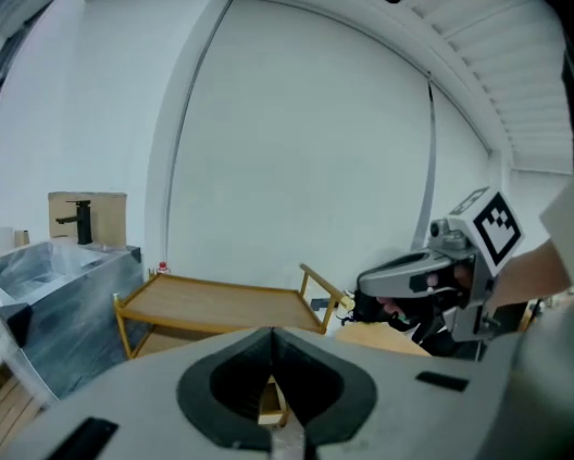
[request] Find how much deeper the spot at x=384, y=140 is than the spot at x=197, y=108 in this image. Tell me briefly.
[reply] Estimated 0.307 m.
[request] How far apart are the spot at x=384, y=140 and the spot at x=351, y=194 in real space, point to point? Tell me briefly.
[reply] Estimated: 0.453 m.
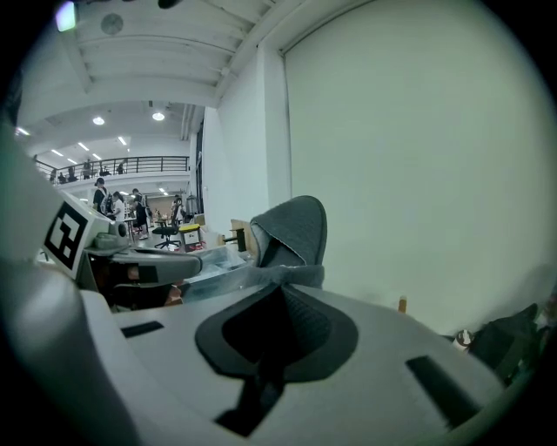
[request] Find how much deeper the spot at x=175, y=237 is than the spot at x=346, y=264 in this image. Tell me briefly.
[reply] Estimated 2.042 m.
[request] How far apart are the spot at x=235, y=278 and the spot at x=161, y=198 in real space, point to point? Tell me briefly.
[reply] Estimated: 6.786 m.
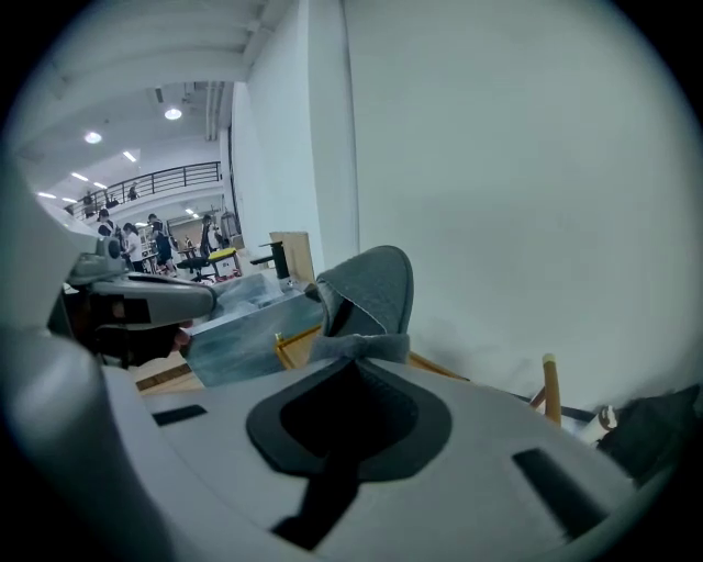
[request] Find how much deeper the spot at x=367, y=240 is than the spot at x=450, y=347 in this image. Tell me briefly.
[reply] Estimated 0.146 m.
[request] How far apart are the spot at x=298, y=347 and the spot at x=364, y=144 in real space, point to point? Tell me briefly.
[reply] Estimated: 0.765 m.
